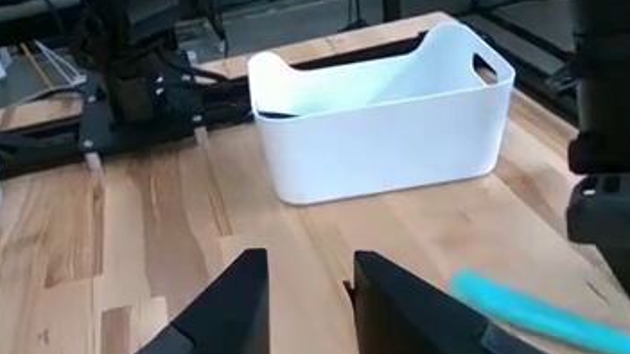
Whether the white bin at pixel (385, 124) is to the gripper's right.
yep

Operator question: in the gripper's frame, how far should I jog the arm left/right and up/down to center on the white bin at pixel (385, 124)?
right 0.077m; down 0.062m

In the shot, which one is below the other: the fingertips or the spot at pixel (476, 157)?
the fingertips

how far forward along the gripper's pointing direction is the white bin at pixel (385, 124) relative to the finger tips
roughly 0.310m

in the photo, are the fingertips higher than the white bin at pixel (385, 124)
nope

